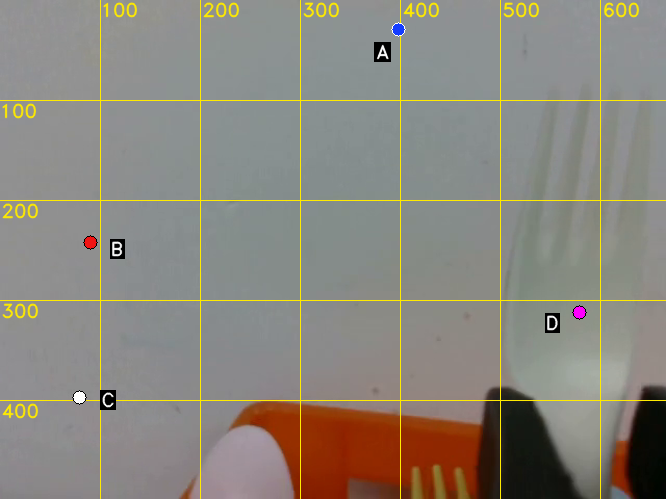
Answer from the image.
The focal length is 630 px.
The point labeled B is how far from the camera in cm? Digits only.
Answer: 30.9
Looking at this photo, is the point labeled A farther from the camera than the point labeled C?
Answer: No.
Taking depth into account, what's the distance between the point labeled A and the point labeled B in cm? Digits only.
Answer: 17.6
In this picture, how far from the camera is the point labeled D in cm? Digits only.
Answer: 25.2
